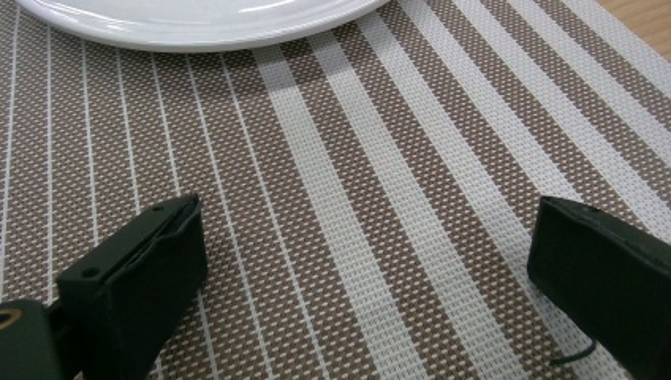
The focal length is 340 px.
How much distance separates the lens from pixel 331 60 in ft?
0.440

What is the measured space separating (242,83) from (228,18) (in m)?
0.032

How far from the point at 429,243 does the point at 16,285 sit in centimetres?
11.7

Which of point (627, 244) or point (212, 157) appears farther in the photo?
point (212, 157)

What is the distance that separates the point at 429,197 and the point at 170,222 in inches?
2.88

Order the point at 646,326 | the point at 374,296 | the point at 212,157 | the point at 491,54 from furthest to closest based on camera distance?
the point at 491,54
the point at 212,157
the point at 374,296
the point at 646,326

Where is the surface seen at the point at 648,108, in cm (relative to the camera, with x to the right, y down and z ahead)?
(11.3, -2.9, 12.3)

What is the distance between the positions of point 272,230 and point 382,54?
0.270ft

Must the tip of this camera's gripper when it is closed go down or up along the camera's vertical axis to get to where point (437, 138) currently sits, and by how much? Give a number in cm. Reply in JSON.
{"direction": "up", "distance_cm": 2.5}

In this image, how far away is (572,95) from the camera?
12.6 cm

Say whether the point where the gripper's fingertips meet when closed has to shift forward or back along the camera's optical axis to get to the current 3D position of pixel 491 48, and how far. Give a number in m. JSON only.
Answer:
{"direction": "forward", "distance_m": 0.024}

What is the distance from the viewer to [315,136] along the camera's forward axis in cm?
11.7

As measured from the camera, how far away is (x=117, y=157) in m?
0.114

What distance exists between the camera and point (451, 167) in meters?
0.112

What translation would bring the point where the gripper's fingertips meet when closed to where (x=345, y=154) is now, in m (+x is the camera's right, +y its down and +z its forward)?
(-0.006, -0.019, 0.001)

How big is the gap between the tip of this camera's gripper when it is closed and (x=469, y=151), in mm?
41

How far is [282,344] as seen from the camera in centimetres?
8.8

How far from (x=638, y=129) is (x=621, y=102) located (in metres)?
0.012

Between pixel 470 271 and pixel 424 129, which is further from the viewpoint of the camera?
pixel 424 129

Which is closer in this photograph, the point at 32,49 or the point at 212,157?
the point at 212,157

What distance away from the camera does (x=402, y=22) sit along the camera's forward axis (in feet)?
0.474

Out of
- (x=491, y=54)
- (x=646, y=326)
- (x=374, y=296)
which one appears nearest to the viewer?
(x=646, y=326)

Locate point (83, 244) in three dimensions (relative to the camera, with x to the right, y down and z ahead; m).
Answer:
(-0.074, 0.016, 0.100)

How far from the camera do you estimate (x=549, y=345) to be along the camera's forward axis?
0.287 ft

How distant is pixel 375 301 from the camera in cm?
9.3

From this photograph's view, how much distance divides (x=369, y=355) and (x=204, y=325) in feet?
0.143

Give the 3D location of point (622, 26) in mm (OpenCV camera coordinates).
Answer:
(121, -69, 144)
